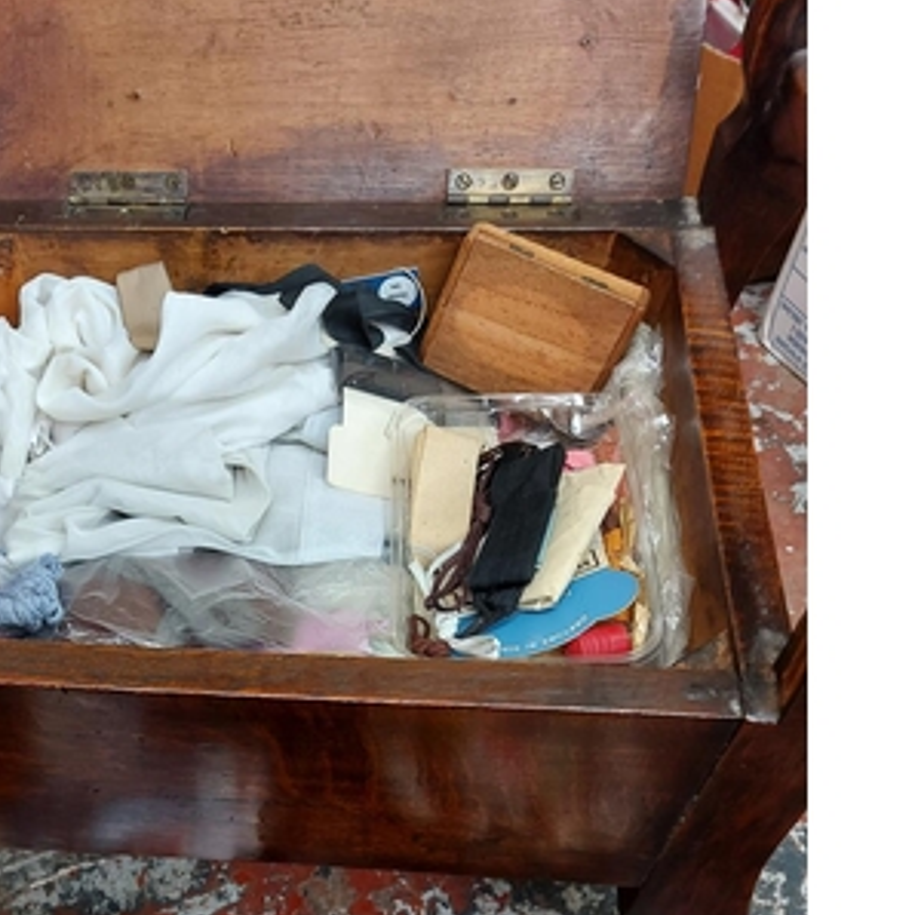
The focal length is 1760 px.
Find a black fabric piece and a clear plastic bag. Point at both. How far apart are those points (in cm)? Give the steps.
Black fabric piece: at (339, 311), depth ≈ 90.7 cm
Clear plastic bag: at (234, 603), depth ≈ 83.9 cm
Difference across the image ≈ 16.4 cm
Depth difference = 90.7 − 83.9 = 6.8 cm
Distance = √(difference across the image² + depth difference²) = √(16.4² + 6.8²) = 17.8 cm
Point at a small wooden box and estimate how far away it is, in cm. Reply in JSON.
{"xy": [529, 317], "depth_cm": 88.1}
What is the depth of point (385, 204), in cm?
90.7
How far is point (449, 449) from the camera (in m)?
0.861
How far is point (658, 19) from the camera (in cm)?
85.9
